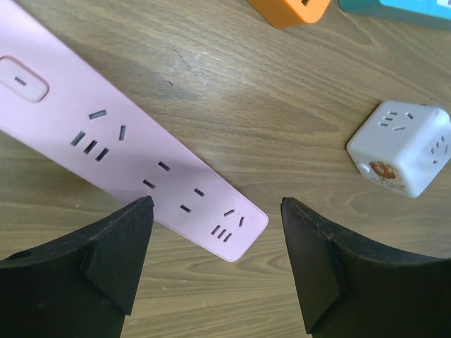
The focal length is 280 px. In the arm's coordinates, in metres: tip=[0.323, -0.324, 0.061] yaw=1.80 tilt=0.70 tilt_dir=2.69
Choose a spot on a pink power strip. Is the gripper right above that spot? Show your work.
Pink power strip: pixel (60, 108)
Where the gripper would land: (203, 190)
Gap right in the picture ≈ -0.065 m
Gap up in the picture ≈ 0.053 m
Picture right, in the arm's axes = (cos(yaw), sin(yaw)) = (cos(1.80), sin(1.80)) = (-0.227, 0.974)
Picture up, in the arm's axes = (-sin(yaw), cos(yaw)) = (-0.974, -0.227)
Move = gap right × picture right + gap up × picture up = -0.065 × (-0.227, 0.974) + 0.053 × (-0.974, -0.227) = (-0.037, -0.075) m
Target = tip + move = (0.323, -0.324) + (-0.037, -0.075) = (0.286, -0.399) m
Length of the move = √((-0.037)² + (-0.075)²) = 0.084 m
Lined up (within 0.02 m)? 0.084 ≥ 0.02, so no
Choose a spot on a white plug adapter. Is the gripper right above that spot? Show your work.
White plug adapter: pixel (399, 151)
Where the gripper would land: (203, 190)
Gap right in the picture ≈ 0.153 m
Gap up in the picture ≈ 0.008 m
Picture right, in the arm's axes = (cos(yaw), sin(yaw)) = (cos(1.80), sin(1.80)) = (-0.227, 0.974)
Picture up, in the arm's axes = (-sin(yaw), cos(yaw)) = (-0.974, -0.227)
Move = gap right × picture right + gap up × picture up = 0.153 × (-0.227, 0.974) + 0.008 × (-0.974, -0.227) = (-0.043, 0.147) m
Target = tip + move = (0.323, -0.324) + (-0.043, 0.147) = (0.280, -0.177) m
Length of the move = √((-0.043)² + 0.147²) = 0.153 m
Lined up (within 0.02 m)? 0.153 ≥ 0.02, so no
